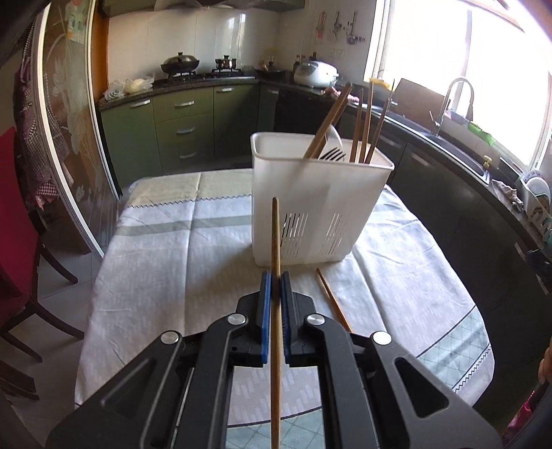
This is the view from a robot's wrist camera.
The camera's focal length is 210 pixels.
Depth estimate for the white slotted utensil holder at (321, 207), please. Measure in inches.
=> Roughly 8.3 inches.
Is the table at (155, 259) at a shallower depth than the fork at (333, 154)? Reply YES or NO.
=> NO
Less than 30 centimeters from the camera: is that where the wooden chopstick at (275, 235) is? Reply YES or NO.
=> YES
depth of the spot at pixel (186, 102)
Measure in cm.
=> Around 125.7 centimeters.
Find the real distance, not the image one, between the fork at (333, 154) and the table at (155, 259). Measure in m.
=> 0.267 meters
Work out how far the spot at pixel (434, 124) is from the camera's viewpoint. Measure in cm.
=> It's roughly 86.4 centimeters from the lens.
